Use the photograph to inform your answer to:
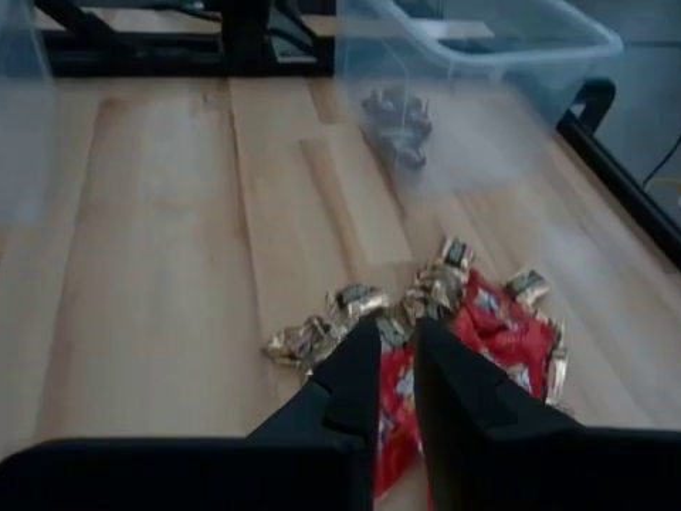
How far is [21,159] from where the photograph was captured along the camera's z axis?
0.347 m

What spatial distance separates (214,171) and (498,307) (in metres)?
0.285

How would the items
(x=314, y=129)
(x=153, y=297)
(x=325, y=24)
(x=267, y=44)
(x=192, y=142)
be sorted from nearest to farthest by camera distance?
1. (x=153, y=297)
2. (x=192, y=142)
3. (x=314, y=129)
4. (x=267, y=44)
5. (x=325, y=24)

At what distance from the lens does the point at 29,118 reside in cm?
37.7

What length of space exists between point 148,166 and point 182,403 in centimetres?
24.0

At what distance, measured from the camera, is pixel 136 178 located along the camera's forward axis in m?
0.419

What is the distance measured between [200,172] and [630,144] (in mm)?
2435

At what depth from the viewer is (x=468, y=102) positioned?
371 mm

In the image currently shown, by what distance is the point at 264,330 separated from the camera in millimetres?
332

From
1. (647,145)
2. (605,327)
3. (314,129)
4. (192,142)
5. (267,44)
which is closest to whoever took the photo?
(605,327)

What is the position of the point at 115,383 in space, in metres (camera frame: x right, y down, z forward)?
(-0.144, 0.082, 0.292)

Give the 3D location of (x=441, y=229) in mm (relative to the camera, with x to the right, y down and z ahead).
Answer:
(93, -24, 425)

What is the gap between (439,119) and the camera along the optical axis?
0.375 m

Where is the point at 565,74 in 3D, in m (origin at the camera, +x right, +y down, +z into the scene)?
(0.186, -0.150, 0.380)

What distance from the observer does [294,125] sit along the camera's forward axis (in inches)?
19.87

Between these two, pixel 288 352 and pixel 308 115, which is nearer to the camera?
pixel 288 352

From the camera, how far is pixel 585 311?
0.382 m

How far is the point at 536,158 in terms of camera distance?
18.91 inches

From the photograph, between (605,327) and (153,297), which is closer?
(153,297)

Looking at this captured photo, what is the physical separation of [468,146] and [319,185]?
5.61 inches

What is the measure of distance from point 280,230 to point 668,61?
3.561m

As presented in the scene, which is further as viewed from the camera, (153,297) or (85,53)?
(85,53)

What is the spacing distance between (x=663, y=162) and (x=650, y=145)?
0.151 meters
